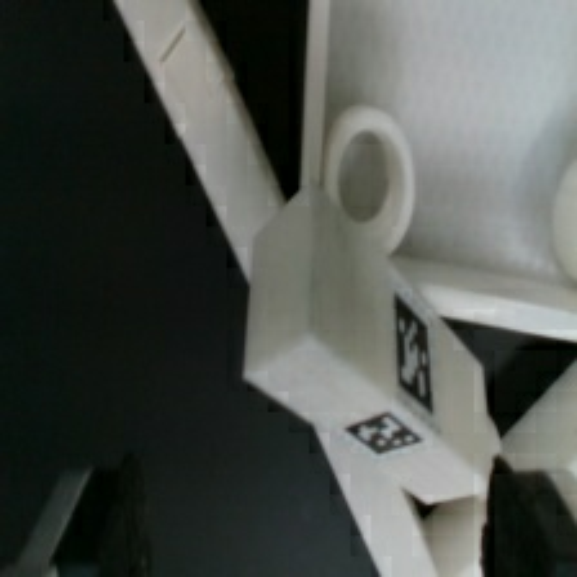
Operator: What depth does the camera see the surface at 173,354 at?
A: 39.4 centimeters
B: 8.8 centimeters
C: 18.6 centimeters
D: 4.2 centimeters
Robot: C: 18.6 centimeters
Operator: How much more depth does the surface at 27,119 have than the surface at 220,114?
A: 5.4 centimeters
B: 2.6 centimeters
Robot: B: 2.6 centimeters
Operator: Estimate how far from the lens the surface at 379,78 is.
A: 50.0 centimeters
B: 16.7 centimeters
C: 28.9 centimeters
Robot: B: 16.7 centimeters
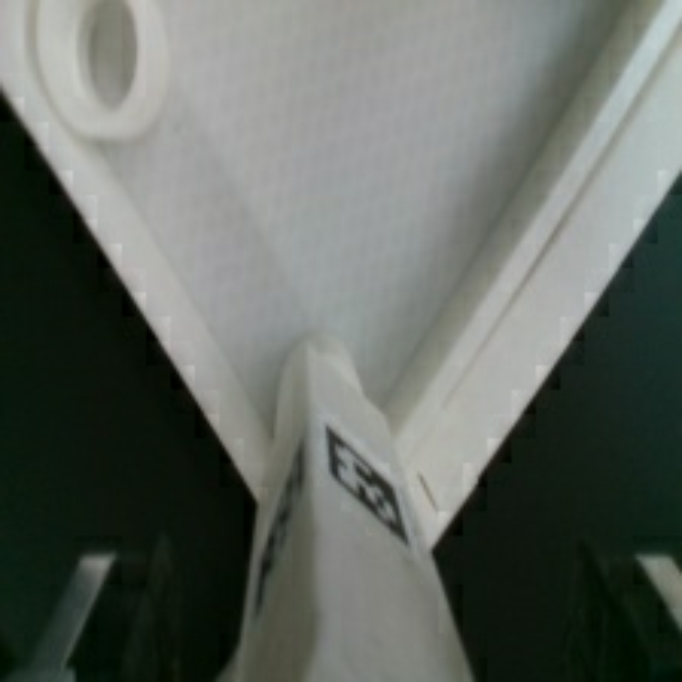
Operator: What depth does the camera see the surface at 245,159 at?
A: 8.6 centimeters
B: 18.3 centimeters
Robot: B: 18.3 centimeters
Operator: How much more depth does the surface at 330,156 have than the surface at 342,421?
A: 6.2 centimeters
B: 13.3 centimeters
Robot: A: 6.2 centimeters
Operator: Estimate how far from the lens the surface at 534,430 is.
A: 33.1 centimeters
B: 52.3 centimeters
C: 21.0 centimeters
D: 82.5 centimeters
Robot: C: 21.0 centimeters
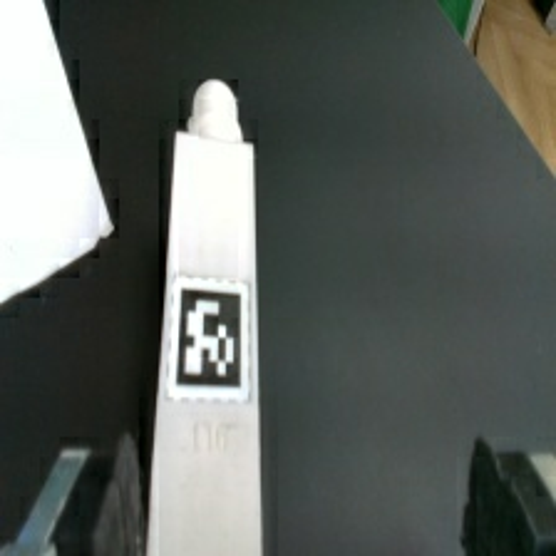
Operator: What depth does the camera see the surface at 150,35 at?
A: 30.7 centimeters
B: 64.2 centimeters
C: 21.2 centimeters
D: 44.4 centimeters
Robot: C: 21.2 centimeters
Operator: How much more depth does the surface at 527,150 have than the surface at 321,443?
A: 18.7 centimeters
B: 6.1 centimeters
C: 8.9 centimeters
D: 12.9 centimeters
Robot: C: 8.9 centimeters
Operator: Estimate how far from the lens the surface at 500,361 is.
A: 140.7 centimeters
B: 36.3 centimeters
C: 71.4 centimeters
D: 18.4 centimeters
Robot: D: 18.4 centimeters
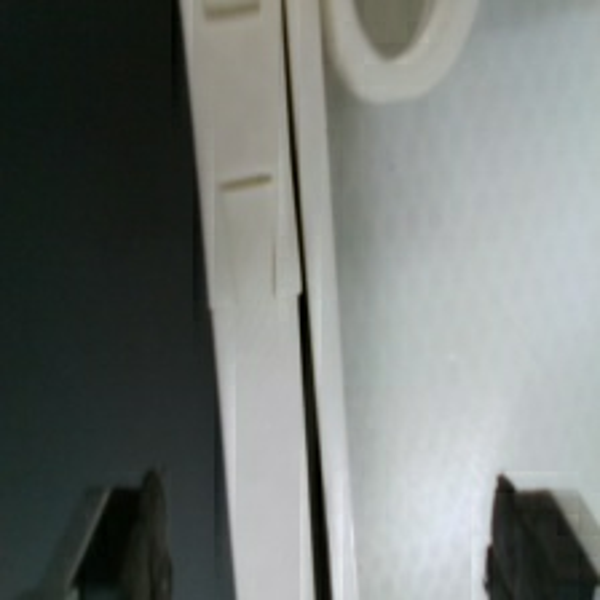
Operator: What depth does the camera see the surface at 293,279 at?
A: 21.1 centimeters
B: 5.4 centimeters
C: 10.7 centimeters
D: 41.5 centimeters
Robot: C: 10.7 centimeters
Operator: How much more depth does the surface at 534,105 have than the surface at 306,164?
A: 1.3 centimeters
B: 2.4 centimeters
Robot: B: 2.4 centimeters
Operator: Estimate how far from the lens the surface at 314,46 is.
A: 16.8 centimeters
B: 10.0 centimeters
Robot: B: 10.0 centimeters
